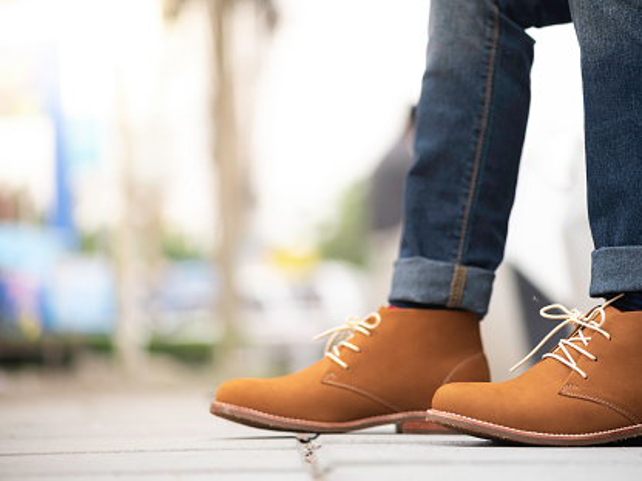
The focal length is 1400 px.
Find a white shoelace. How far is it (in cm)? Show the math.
Pixel: (574, 338)
Opposite edges: (510, 370), (621, 295)
Apparent size = √((621 - 510)² + (370 - 295)²) = 134 px
Real size ≈ 13.9 cm
Depth = focal length × real size / apparent size = 1400 × 13.9 / 134 = 145.2 cm
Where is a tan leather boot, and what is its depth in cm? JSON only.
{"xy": [601, 384], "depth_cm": 139.4}
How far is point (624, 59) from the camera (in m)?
1.42
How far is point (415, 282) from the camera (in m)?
1.57
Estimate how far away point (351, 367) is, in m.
1.58
